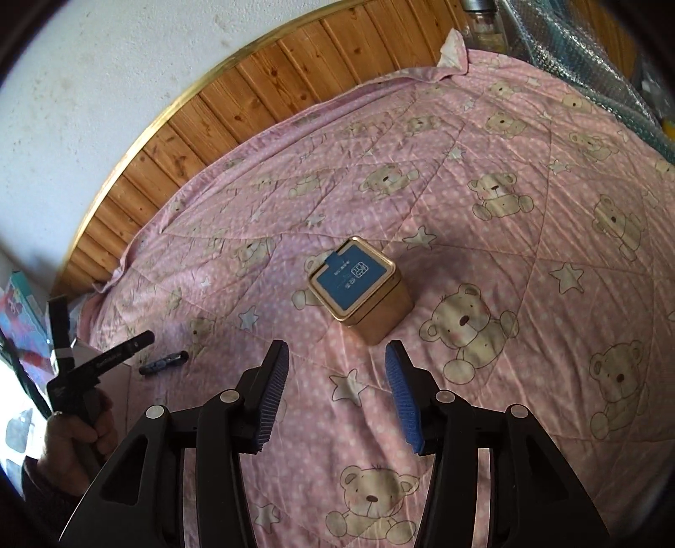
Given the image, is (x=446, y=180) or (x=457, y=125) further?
(x=457, y=125)

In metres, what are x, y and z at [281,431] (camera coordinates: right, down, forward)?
(-0.039, 0.115, 0.169)

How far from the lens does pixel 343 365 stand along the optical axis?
7.01 inches

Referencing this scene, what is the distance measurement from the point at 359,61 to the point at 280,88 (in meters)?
0.165

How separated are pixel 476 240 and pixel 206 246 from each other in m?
0.382

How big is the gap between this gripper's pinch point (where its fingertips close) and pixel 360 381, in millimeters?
51

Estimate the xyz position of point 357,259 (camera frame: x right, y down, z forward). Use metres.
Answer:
(0.014, -0.013, 0.162)

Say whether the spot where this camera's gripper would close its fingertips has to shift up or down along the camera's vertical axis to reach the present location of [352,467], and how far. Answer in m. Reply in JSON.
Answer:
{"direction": "down", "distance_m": 0.083}

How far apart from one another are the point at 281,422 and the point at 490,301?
173mm

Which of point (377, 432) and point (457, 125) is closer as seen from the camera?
point (377, 432)

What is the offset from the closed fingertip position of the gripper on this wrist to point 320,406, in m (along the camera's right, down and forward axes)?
(-0.010, 0.053, 0.039)

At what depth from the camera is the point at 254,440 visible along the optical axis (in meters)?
0.064

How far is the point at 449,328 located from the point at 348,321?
0.224 feet

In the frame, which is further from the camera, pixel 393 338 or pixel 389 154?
pixel 389 154

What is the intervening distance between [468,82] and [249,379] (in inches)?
20.38

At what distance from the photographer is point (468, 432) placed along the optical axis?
0.058 meters

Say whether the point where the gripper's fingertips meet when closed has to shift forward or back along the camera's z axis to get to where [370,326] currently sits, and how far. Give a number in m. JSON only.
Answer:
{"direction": "forward", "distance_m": 0.030}

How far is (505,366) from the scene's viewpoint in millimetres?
125

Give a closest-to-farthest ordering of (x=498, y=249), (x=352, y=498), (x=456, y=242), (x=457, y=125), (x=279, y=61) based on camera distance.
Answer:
1. (x=352, y=498)
2. (x=498, y=249)
3. (x=456, y=242)
4. (x=457, y=125)
5. (x=279, y=61)

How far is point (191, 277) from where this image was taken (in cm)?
35.9

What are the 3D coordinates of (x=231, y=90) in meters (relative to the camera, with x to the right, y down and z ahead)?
(-0.200, -0.368, 0.377)

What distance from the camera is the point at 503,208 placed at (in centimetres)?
17.8

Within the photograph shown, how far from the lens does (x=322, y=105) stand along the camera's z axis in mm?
428

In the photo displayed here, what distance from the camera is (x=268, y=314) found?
238mm

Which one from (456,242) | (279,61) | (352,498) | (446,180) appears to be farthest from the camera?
(279,61)

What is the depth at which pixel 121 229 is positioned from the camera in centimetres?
53.8

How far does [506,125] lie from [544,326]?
0.818ft
